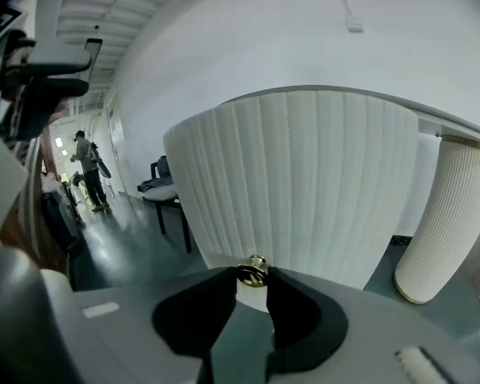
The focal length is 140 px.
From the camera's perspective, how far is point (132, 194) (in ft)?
8.269

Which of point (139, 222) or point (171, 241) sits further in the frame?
point (139, 222)

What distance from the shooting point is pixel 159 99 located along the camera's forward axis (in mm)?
1168

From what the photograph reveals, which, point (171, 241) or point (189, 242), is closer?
point (189, 242)

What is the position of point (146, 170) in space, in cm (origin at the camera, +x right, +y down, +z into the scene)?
(-133.0, -31.9, 176.6)

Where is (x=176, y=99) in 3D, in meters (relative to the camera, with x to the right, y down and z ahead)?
(-0.580, -0.827, 1.066)

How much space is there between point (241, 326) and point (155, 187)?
1.046 m

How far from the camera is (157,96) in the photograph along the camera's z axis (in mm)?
1170

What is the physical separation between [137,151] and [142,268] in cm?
168.4

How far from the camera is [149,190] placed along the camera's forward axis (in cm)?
91.9

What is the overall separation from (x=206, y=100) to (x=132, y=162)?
6.034 ft

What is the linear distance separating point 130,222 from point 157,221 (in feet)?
1.453

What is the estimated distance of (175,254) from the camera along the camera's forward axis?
89.6cm

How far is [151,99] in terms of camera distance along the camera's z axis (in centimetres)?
123.4

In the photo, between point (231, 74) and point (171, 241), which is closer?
point (231, 74)

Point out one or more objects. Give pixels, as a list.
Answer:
- small round brass knob (251, 271)

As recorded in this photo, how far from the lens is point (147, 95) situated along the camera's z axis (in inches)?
49.09

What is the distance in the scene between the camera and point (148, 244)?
3.334 ft
